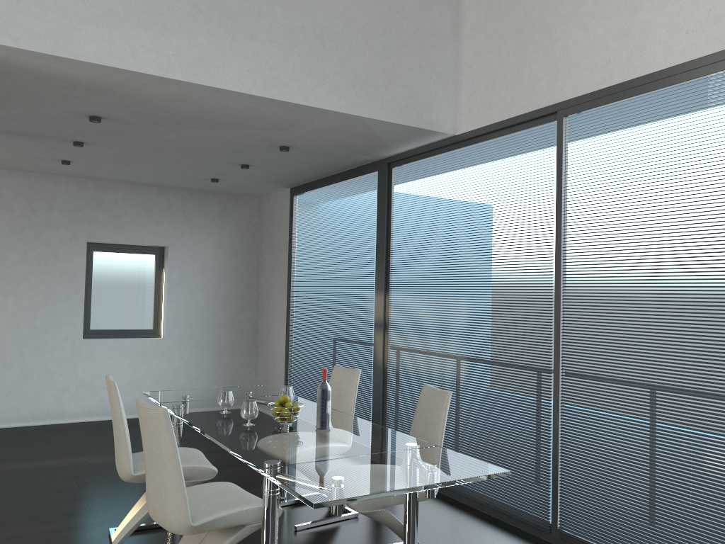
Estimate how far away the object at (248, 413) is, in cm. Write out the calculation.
Opposite edges: (249, 399), (249, 427)
Physical size ≈ 15.0 cm
Size in the image = 427 - 399 = 28 px
Focal length ≈ 630 px
Distance from the camera = focal length × physical size / size in the image = 630 × 15.0 / 28 = 337.5 cm
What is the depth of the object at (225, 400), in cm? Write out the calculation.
Opposite edges: (225, 389), (225, 414)
Physical size ≈ 15.2 cm
Size in the image = 414 - 389 = 25 px
Distance from the camera = focal length × physical size / size in the image = 630 × 15.2 / 25 = 383.0 cm
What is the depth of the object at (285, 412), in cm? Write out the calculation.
Opposite edges: (271, 404), (303, 404)
Physical size ≈ 17.9 cm
Size in the image = 303 - 271 = 32 px
Distance from the camera = focal length × physical size / size in the image = 630 × 17.9 / 32 = 352.4 cm
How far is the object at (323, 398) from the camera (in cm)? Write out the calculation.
Opposite edges: (324, 367), (323, 430)
Physical size ≈ 34.1 cm
Size in the image = √((324 - 323)² + (430 - 367)²) = 63 px
Distance from the camera = focal length × physical size / size in the image = 630 × 34.1 / 63 = 341.0 cm
